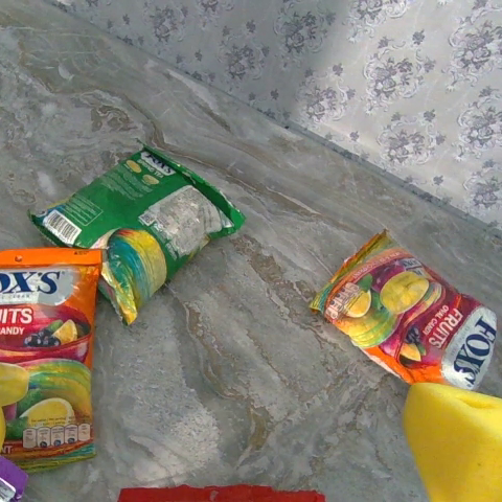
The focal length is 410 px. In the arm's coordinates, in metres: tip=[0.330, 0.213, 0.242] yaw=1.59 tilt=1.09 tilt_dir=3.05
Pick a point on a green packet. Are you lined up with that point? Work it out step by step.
Green packet: at (151, 211)
Going straight down, the gripper lands at: (139, 501)
Offset right in the picture ≈ -0.008 m (measured in the arm's xy plane; from this camera angle, the point appears right of the landing spot)
Offset up in the picture ≈ 0.208 m
Picture right, in the arm's axes = (cos(yaw), sin(yaw)) = (cos(1.59), sin(1.59)) = (-0.019, 1.000)
Picture up, in the arm's axes = (-sin(yaw), cos(yaw)) = (-1.000, -0.019)
Move = offset right × picture right + offset up × picture up = -0.008 × (-0.019, 1.000) + 0.208 × (-1.000, -0.019) = (-0.208, -0.012) m
Target = tip + move = (0.330, 0.213) + (-0.208, -0.012) = (0.122, 0.201) m
Length of the move = √((-0.208)² + (-0.012)²) = 0.208 m
Lined up (within 0.02 m)? 0.208 ≥ 0.02, so no
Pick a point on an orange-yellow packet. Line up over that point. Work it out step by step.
Orange-yellow packet: at (2, 323)
Going straight down, the gripper lands at: (139, 501)
Offset right in the picture ≈ -0.104 m
Offset up in the picture ≈ 0.102 m
Picture right, in the arm's axes = (cos(yaw), sin(yaw)) = (cos(1.59), sin(1.59)) = (-0.019, 1.000)
Picture up, in the arm's axes = (-sin(yaw), cos(yaw)) = (-1.000, -0.019)
Move = offset right × picture right + offset up × picture up = -0.104 × (-0.019, 1.000) + 0.102 × (-1.000, -0.019) = (-0.100, -0.106) m
Target = tip + move = (0.330, 0.213) + (-0.100, -0.106) = (0.230, 0.107) m
Length of the move = √((-0.100)² + (-0.106)²) = 0.146 m
Lined up to begin with (within 0.02 m)? 0.146 ≥ 0.02, so no
